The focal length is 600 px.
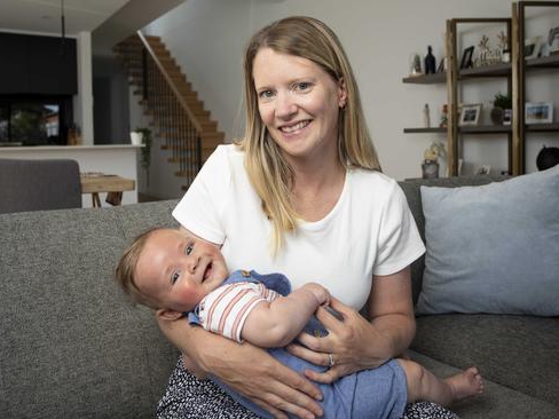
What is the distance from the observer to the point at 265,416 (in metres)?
1.14

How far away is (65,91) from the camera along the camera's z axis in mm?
8431

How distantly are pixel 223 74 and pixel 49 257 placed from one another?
26.1 feet

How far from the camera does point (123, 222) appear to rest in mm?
1563

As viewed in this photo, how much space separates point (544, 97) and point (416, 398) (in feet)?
13.3

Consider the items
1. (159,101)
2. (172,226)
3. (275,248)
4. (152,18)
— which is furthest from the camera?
(159,101)

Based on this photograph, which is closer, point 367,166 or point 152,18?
point 367,166

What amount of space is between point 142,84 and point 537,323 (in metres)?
9.64

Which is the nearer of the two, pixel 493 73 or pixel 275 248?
pixel 275 248

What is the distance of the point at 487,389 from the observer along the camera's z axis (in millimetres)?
1505

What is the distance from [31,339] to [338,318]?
67 centimetres

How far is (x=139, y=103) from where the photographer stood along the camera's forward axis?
419 inches

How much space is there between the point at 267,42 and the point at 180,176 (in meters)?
8.24

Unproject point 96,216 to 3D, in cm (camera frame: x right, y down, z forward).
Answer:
(-47, 2, 154)

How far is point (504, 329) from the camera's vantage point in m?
1.75

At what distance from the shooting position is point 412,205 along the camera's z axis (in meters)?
2.12

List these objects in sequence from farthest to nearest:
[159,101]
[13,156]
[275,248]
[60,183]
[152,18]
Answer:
[159,101]
[152,18]
[13,156]
[60,183]
[275,248]

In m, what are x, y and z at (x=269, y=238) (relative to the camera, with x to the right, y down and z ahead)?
(-0.02, 0.06, 1.31)

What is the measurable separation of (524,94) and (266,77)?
3.62m

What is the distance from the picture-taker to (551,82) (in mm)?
4558

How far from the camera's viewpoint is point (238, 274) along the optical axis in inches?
47.3

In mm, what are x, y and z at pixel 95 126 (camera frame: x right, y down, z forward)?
(-4136, -1869, 13537)

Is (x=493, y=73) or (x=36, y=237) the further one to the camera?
(x=493, y=73)
